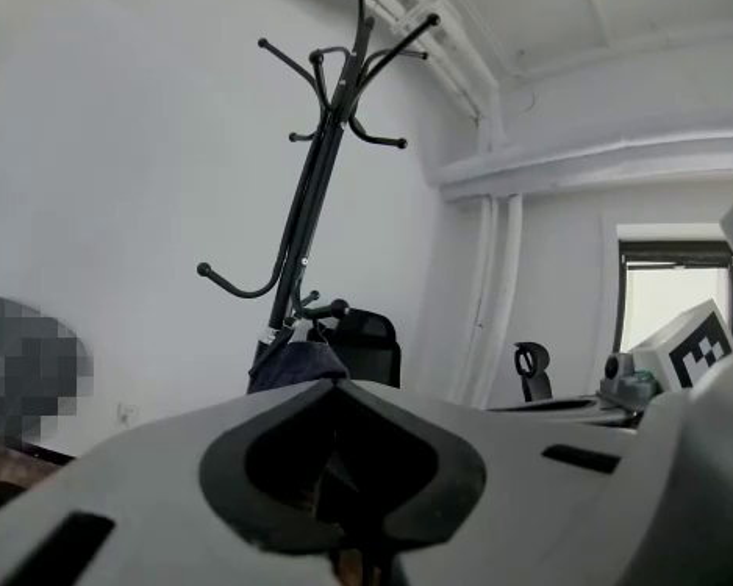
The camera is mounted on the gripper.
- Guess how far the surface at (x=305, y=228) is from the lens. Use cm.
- About 32.3 centimeters.
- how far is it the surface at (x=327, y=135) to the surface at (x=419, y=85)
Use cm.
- Estimated: 165.3 centimeters.
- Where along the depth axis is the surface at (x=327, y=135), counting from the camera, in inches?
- The surface at (x=327, y=135) sits about 12.9 inches away.
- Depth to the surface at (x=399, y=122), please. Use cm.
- I'd estimate 125.4 centimeters.
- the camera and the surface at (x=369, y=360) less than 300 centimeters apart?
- Yes.
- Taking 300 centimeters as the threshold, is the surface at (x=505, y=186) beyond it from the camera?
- No.
